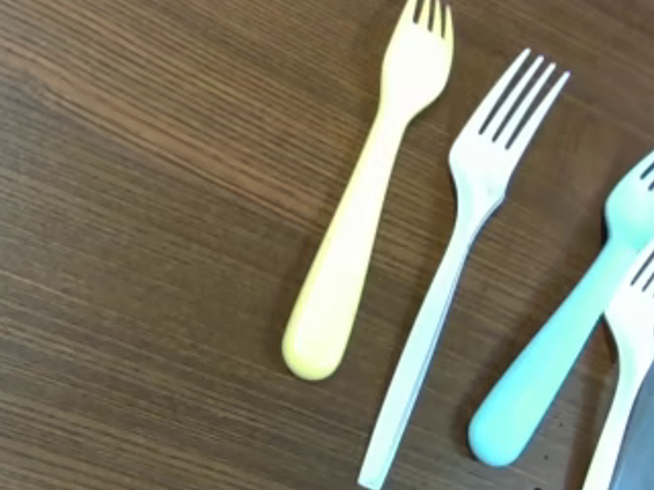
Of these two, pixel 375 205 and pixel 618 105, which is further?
pixel 618 105

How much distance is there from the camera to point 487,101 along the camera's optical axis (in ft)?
0.912

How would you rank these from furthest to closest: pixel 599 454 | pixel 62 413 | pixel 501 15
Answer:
1. pixel 501 15
2. pixel 599 454
3. pixel 62 413

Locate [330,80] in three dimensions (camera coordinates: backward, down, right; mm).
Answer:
(-256, -61, 0)

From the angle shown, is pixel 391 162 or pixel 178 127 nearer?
pixel 178 127

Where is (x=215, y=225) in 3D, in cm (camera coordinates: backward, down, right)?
(-22.6, -0.7, -3.9)

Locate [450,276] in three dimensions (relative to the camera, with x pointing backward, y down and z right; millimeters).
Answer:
(-257, 12, 44)

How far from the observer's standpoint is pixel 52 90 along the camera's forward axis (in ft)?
0.696

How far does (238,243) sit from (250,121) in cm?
4.5

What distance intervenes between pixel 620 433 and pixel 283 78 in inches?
7.38

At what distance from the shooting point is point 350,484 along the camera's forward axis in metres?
0.228

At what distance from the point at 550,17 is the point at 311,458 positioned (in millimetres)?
210

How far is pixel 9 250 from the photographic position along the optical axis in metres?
0.196

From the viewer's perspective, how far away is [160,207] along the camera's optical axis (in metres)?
0.219

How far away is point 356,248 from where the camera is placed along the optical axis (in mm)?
239

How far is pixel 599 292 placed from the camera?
11.01 inches

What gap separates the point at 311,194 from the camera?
0.243 m

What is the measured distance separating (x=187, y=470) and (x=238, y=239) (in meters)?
0.079

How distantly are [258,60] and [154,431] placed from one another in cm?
13.7

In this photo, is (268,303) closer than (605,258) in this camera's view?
Yes

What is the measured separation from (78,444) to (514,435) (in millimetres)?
153

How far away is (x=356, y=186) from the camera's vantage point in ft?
0.810

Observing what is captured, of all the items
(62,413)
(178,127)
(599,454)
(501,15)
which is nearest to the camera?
(62,413)
